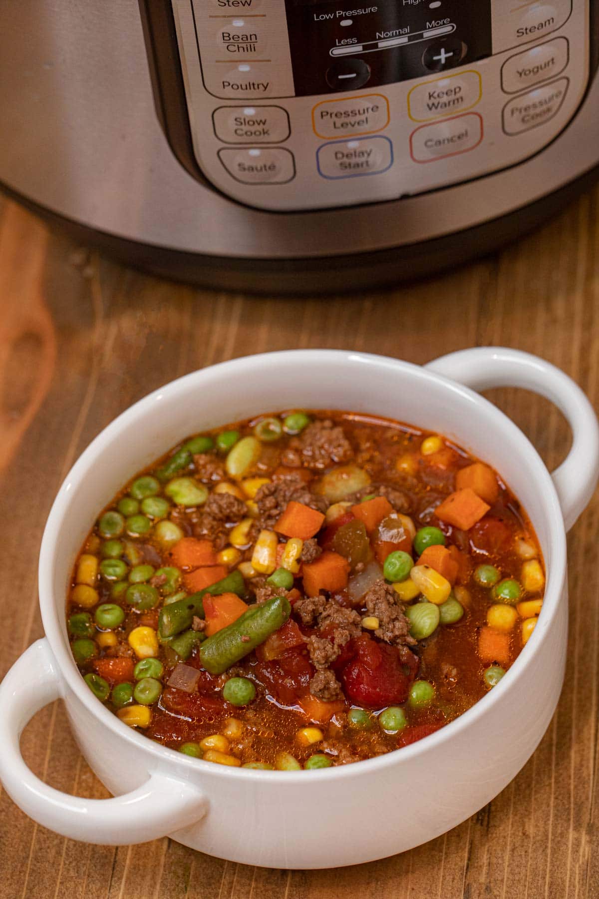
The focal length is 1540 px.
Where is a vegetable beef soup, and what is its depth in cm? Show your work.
Location: (304, 592)
Edges: (67, 624), (538, 556)
Size in the image = √((538 − 67)² + (624 − 556)²) = 476 px
Actual size ≈ 12.4 cm
Distance = focal length × actual size / size in the image = 1540 × 12.4 / 476 = 40.1 cm
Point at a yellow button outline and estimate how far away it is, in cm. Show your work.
Location: (346, 101)
Edges: (312, 121), (388, 108)
Size in the image = √((388 − 312)² + (121 − 108)²) = 77 px
Actual size ≈ 2.1 cm
Distance = focal length × actual size / size in the image = 1540 × 2.1 / 77 = 42.0 cm
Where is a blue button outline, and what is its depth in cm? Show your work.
Location: (358, 173)
Edges: (316, 166), (393, 150)
Size in the image = √((393 − 316)² + (166 − 150)²) = 79 px
Actual size ≈ 2.2 cm
Distance = focal length × actual size / size in the image = 1540 × 2.2 / 79 = 42.9 cm
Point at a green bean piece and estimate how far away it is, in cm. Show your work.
Location: (243, 635)
Edges: (203, 665), (288, 602)
Size in the image = √((288 − 203)² + (665 − 602)²) = 106 px
Actual size ≈ 2.6 cm
Distance = focal length × actual size / size in the image = 1540 × 2.6 / 106 = 37.8 cm
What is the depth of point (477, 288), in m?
0.512
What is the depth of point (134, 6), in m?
0.394
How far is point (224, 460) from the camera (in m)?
0.442
